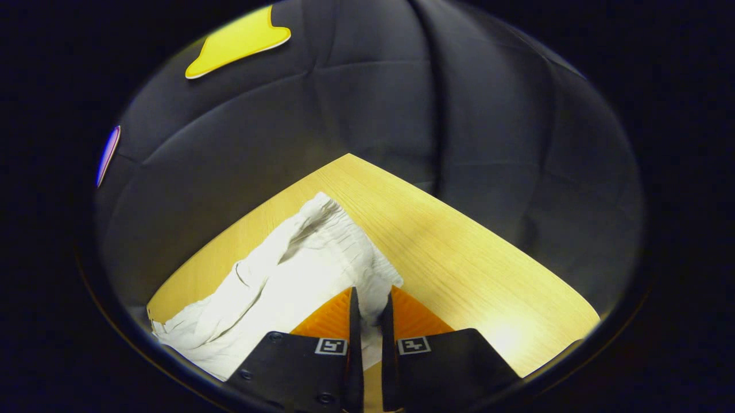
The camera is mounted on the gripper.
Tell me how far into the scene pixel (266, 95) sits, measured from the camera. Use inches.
Estimated at 7.5 inches.

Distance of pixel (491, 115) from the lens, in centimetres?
Maybe 24.2 centimetres.

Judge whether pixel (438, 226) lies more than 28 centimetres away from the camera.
No

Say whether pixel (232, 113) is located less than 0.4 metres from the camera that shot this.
Yes

